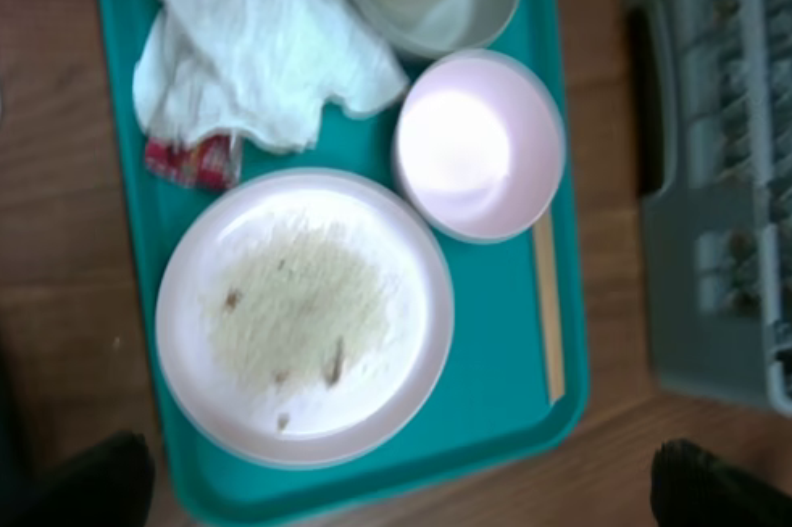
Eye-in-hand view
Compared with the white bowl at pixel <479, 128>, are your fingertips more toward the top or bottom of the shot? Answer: bottom
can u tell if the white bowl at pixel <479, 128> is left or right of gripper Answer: right
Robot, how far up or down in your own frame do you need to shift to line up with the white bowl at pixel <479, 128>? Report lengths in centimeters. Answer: up: 0.2
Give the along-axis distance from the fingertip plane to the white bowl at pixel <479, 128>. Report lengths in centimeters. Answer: 30.6
